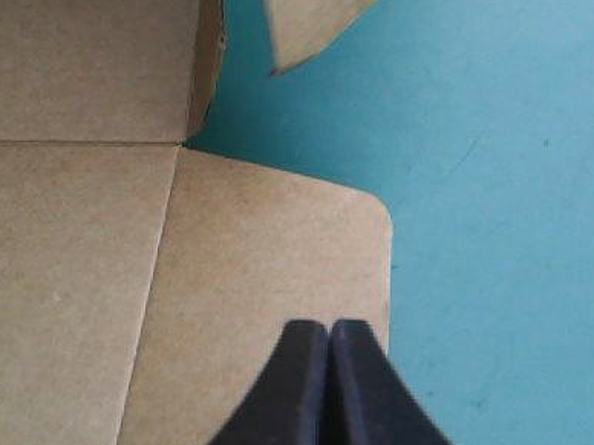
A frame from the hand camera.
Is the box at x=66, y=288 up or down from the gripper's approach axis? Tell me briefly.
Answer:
Move down.
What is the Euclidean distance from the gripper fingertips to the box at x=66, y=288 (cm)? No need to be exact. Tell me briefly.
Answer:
Approximately 21cm.
